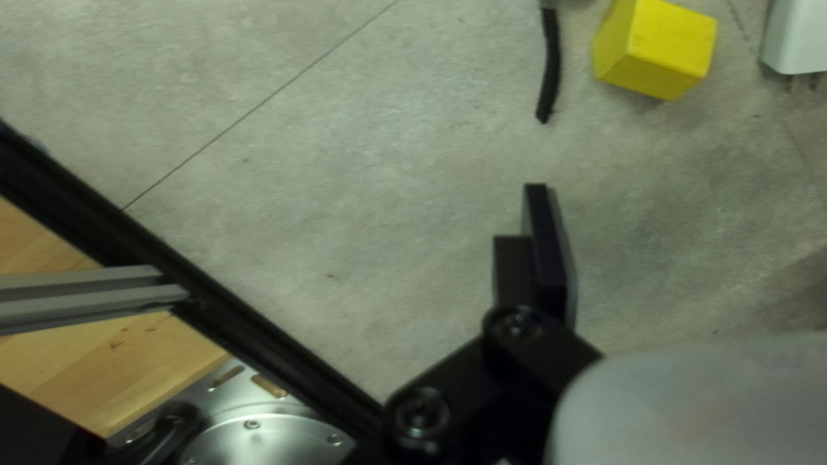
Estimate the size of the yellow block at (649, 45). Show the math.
Real size ≈ 5.2 cm
Edge pixels: (598, 29), (709, 65)
Apparent size = √((709 - 598)² + (65 - 29)²) = 117 px
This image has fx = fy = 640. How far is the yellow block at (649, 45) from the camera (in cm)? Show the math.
Depth = focal length × real size / apparent size = 640 × 5.2 / 117 = 28.4 cm
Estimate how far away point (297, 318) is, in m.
0.39
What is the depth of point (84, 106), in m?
0.30
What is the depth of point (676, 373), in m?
0.08
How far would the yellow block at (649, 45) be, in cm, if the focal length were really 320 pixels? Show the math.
Depth = focal length × real size / apparent size = 320 × 5.2 / 117 = 14.2 cm
